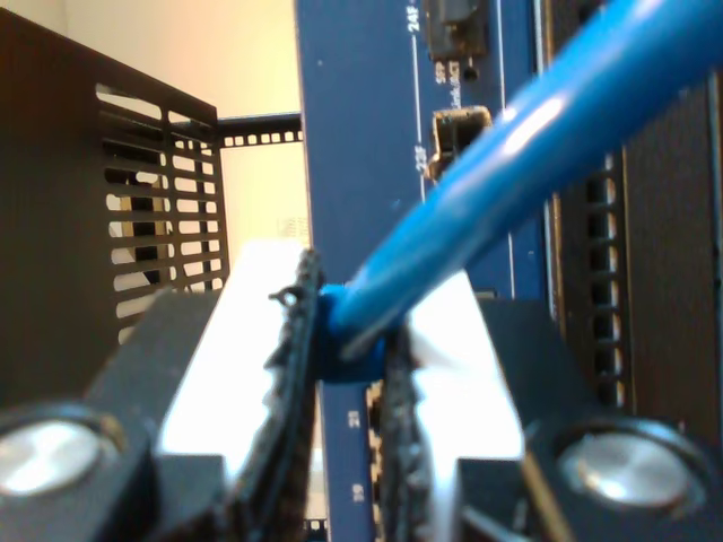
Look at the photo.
Query: The spot at [512, 375] — depth?
Result: approx. 7.7 cm
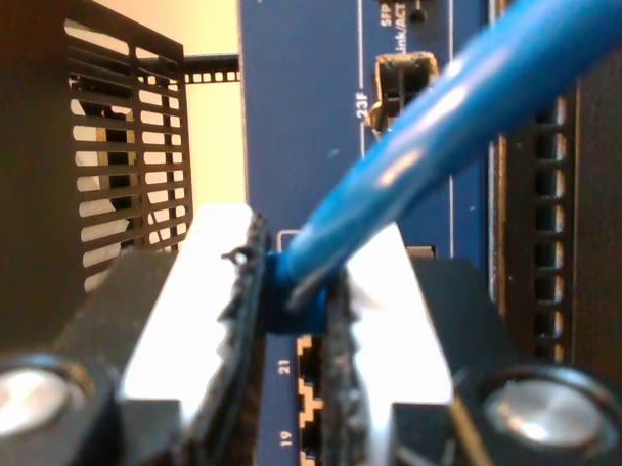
Query: The spot at [164, 146] — depth?
Result: approx. 54.3 cm
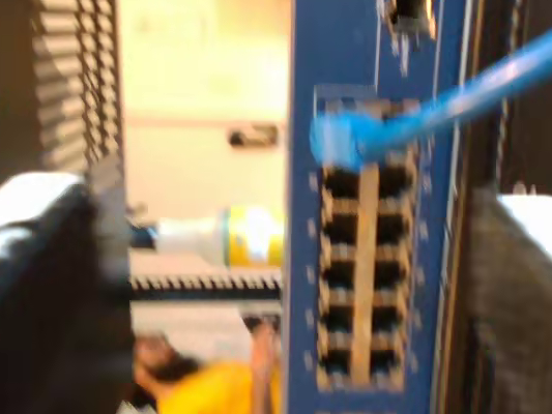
Query: The spot at [475, 19] — depth?
Result: approx. 16.3 cm
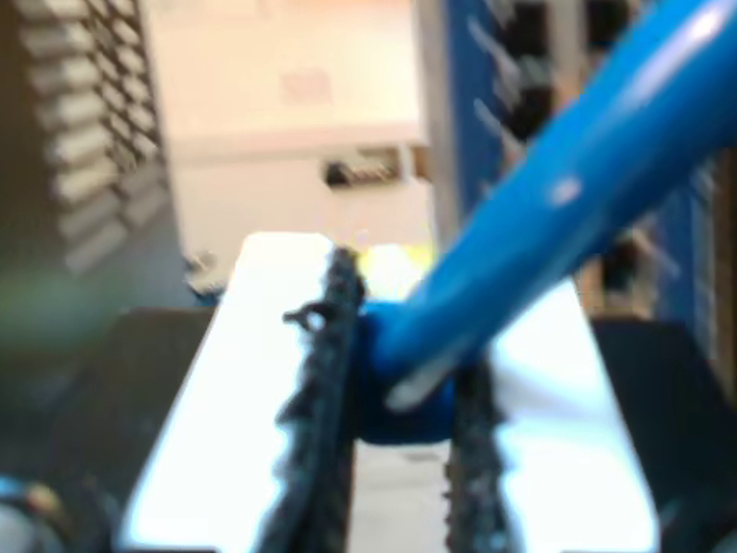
Query: The spot at [333, 65] — depth?
Result: approx. 259.7 cm
